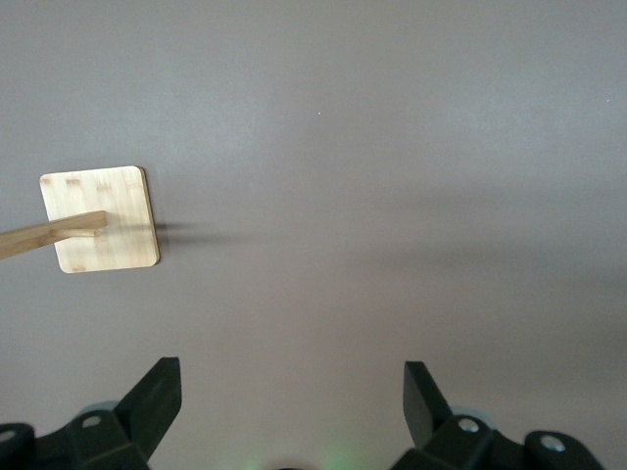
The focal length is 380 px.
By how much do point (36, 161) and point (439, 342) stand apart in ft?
2.331

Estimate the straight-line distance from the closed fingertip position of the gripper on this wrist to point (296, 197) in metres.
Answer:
0.450

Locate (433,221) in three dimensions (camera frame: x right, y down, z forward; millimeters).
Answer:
(186, -28, 603)

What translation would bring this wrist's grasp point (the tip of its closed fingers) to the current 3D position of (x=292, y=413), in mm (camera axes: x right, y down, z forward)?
(-33, 248, 508)

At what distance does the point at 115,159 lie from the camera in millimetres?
583

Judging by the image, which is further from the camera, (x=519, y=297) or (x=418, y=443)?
(x=519, y=297)

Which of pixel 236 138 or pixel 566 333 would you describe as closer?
pixel 236 138

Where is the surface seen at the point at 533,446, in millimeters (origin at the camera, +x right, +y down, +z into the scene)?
(56, 54, 98)

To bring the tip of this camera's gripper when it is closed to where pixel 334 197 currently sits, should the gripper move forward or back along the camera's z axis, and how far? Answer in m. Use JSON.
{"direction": "forward", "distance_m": 0.431}

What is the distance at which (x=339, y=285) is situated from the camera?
2.048ft

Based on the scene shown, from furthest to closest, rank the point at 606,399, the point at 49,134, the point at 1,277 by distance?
the point at 606,399, the point at 1,277, the point at 49,134

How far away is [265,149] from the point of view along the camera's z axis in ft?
1.903

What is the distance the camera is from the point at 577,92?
56.3 cm

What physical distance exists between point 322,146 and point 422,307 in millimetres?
311

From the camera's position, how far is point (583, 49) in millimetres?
551

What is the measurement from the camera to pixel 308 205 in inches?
23.52

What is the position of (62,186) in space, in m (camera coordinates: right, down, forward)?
(-0.392, -0.081, 0.580)

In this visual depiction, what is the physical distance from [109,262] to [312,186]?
0.347m

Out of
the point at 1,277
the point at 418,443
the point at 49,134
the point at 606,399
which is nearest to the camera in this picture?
the point at 418,443

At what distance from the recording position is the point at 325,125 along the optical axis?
573 millimetres

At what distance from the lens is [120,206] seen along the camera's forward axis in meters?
0.586

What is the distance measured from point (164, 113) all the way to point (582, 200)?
0.664 metres

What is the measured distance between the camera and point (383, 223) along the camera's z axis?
0.604m

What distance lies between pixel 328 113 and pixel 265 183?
0.144m

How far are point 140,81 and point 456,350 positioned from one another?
662 millimetres

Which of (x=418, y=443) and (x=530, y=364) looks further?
(x=530, y=364)

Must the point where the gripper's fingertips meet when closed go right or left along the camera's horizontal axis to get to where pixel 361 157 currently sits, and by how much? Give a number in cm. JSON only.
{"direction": "right", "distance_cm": 7.8}
